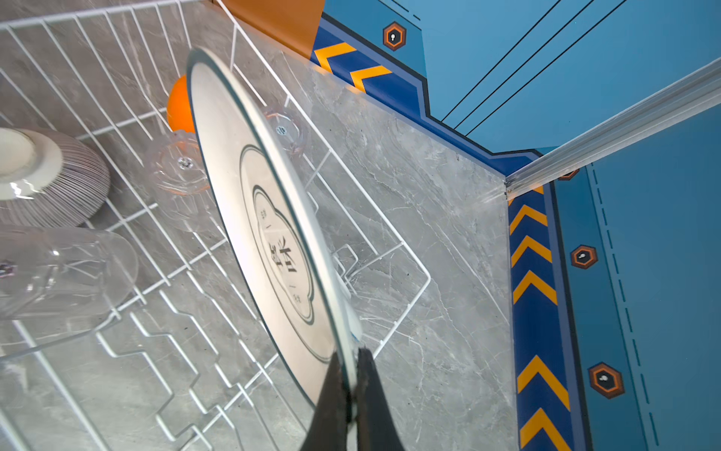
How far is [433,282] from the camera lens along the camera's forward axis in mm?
460

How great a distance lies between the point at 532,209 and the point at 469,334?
1.184ft

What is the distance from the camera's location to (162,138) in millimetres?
252

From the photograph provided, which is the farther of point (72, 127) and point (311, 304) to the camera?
point (72, 127)

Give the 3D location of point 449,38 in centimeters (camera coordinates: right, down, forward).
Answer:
(17.4, -30.0, 45.0)

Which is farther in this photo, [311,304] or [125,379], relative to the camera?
[125,379]

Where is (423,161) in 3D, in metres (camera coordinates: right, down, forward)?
(0.156, -0.116, 0.552)

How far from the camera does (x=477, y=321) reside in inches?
18.53

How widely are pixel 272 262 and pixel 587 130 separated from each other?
0.679 meters

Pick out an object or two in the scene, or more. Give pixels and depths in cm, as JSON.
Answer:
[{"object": "teal-rimmed plate", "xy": [273, 218], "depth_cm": 16.1}]

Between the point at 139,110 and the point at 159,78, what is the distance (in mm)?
63

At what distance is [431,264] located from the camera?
471 millimetres

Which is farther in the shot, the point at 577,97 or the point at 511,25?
the point at 577,97

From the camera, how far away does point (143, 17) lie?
0.406 meters

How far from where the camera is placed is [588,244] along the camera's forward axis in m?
0.486

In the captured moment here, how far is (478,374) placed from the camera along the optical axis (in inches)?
17.12

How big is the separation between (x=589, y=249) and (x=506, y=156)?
0.261 metres

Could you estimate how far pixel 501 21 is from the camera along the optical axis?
41.2cm
